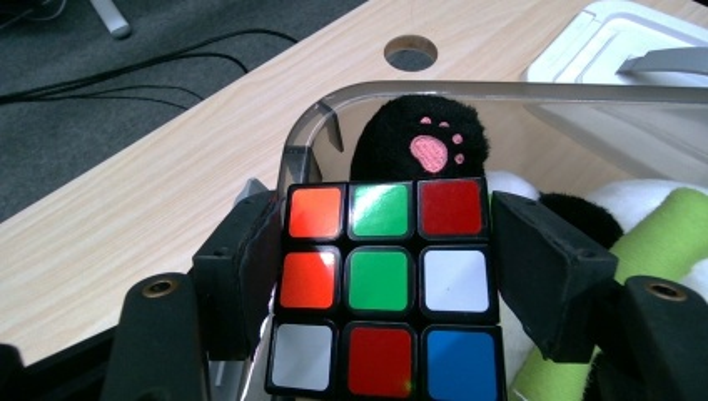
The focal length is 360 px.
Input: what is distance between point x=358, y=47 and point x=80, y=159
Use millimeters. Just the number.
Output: 1094
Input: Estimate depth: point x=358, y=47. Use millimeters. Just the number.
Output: 344
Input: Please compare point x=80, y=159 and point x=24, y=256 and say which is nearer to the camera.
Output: point x=24, y=256
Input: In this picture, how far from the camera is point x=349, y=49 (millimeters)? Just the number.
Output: 343
